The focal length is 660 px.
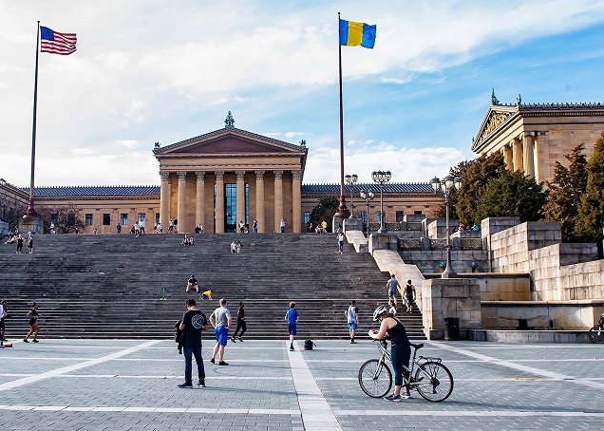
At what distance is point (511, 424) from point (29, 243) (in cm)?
3705

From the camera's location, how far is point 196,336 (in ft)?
41.2

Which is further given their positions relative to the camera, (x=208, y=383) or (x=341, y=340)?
(x=341, y=340)

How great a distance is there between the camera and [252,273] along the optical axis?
34904 millimetres

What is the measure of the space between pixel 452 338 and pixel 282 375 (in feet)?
38.8

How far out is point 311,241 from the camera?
44.5 metres

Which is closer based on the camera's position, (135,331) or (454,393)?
(454,393)

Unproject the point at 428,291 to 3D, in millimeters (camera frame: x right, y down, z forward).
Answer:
(4863, 2935, 25417)

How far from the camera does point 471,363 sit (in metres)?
17.0

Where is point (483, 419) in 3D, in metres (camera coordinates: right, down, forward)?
(2.58, 2.89, 9.41)

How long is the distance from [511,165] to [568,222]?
3648cm

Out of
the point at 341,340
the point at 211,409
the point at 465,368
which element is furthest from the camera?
the point at 341,340

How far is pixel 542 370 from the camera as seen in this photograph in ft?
49.8

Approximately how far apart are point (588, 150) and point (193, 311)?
7017 cm

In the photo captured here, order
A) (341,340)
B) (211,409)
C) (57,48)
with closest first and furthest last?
(211,409)
(341,340)
(57,48)

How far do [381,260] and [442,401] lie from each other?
24.8 metres

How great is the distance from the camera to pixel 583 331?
23.1 metres

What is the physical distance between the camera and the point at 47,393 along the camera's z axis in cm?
1156

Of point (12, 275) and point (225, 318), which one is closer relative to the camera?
point (225, 318)

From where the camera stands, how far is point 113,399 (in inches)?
431

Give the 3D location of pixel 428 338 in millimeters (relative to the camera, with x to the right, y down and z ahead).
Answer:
(4815, 4674, 25161)

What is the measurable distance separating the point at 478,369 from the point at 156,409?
27.7 ft

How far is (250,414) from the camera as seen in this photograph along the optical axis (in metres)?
9.68
